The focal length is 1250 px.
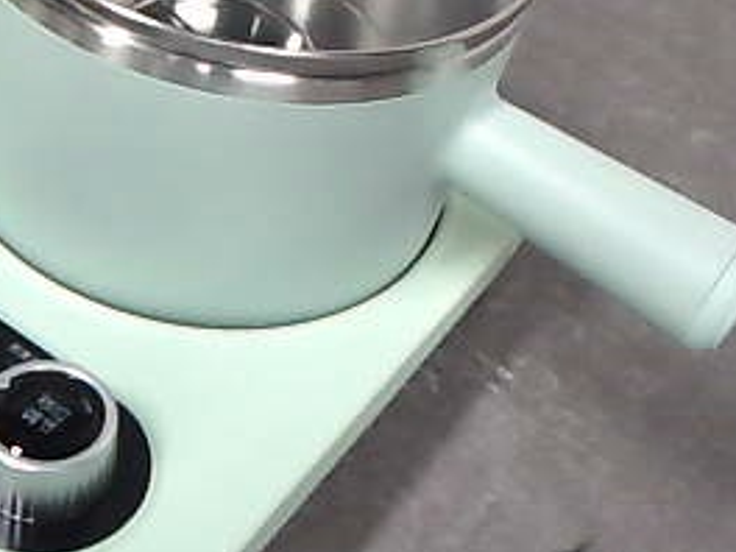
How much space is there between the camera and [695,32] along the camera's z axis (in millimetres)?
622

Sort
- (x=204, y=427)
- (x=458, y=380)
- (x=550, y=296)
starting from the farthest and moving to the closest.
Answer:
1. (x=550, y=296)
2. (x=458, y=380)
3. (x=204, y=427)

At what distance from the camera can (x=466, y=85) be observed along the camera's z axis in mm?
315

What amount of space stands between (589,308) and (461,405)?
0.249ft

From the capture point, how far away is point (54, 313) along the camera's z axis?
0.333 meters

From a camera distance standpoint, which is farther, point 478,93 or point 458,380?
point 458,380

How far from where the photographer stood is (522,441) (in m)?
0.417

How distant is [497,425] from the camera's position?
1.375 feet

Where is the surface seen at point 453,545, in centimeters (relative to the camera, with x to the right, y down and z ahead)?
(2.6, 8.1, 38.1)

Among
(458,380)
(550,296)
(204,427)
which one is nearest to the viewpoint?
(204,427)

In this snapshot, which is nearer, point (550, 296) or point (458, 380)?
point (458, 380)

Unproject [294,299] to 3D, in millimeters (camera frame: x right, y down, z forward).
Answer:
(-20, 7, 343)

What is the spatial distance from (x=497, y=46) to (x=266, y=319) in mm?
96

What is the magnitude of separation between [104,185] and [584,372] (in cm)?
20.4

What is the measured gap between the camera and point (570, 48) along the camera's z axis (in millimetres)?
587

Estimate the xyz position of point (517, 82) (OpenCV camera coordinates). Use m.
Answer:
(0.065, -0.085, 0.558)

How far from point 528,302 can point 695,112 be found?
16.2 centimetres

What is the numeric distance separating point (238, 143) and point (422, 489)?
5.80 inches

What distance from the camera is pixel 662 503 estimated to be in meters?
0.413

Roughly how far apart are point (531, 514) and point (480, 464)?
0.022 meters

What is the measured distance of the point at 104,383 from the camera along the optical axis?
0.321 metres

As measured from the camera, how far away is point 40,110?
0.302 metres
